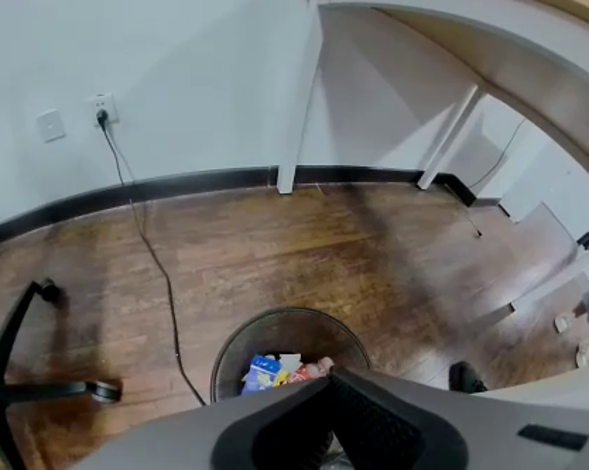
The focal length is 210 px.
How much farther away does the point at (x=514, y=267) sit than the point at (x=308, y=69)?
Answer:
390 millimetres.
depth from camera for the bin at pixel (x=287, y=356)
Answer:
460 millimetres.
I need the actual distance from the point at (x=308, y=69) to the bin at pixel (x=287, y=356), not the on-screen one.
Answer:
801 millimetres.
